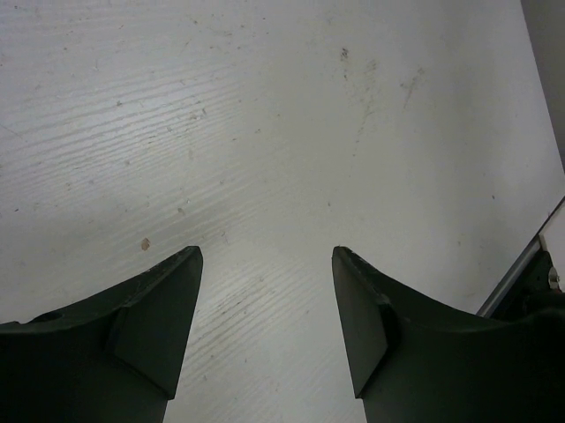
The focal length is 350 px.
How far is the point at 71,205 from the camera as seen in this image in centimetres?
15.1

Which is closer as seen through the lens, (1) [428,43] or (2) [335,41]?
(2) [335,41]

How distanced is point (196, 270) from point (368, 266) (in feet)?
0.234

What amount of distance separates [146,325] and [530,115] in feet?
1.761

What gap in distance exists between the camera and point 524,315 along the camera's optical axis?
36.1 centimetres

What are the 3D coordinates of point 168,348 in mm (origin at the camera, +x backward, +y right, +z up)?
(-107, -34, -42)

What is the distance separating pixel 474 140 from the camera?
36.0 centimetres

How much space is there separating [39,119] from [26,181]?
27 millimetres

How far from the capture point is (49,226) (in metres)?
0.146

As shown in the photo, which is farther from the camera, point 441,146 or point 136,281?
point 441,146

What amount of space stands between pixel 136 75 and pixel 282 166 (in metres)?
0.096

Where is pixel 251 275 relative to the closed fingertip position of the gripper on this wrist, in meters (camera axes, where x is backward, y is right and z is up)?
(-0.052, -0.010, -0.018)

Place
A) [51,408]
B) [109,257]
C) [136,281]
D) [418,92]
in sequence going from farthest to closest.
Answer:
[418,92] > [109,257] > [136,281] > [51,408]

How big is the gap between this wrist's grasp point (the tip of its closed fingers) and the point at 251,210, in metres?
0.059

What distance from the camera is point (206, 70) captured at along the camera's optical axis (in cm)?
19.2

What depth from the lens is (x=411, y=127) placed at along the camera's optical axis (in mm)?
300

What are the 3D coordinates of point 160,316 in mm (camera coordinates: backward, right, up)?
(-100, -34, -29)

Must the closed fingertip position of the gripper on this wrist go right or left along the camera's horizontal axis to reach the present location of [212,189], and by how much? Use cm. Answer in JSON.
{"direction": "left", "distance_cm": 3.0}

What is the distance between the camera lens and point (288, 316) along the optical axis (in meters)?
0.213

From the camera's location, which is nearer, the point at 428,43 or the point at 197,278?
the point at 197,278

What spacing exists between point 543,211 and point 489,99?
17.9cm

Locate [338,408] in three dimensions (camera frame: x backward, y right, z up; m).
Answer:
(-0.232, 0.042, -0.130)

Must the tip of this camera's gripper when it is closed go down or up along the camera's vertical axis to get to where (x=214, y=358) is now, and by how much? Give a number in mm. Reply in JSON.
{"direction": "down", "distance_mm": 60}

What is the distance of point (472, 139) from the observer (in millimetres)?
358

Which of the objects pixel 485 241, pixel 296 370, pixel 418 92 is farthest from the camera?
pixel 485 241

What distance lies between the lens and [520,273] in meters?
0.395

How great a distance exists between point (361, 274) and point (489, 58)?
1.362ft
